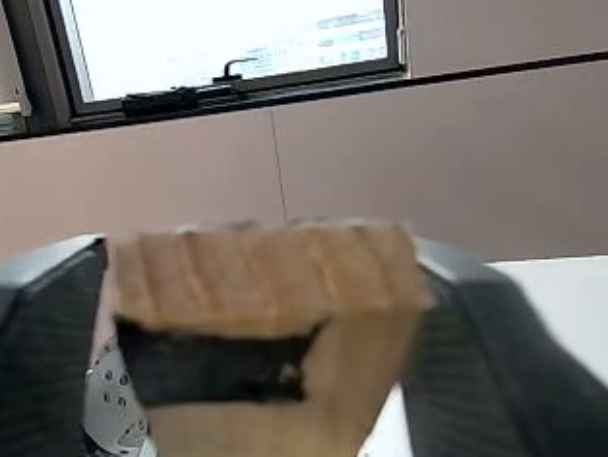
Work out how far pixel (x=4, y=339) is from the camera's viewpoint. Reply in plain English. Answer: Pixel (x=4, y=339) is at a depth of 6.7 centimetres.
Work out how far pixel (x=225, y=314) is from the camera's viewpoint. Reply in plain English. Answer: Pixel (x=225, y=314) is at a depth of 7.1 centimetres.
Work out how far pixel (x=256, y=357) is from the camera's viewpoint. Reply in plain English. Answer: Pixel (x=256, y=357) is at a depth of 7.6 centimetres.
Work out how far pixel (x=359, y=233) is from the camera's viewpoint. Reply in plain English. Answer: Pixel (x=359, y=233) is at a depth of 8.1 centimetres.
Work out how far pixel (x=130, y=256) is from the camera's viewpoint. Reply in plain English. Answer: Pixel (x=130, y=256) is at a depth of 7.6 centimetres.
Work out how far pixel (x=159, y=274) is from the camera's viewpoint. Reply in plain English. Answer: Pixel (x=159, y=274) is at a depth of 7.5 centimetres.
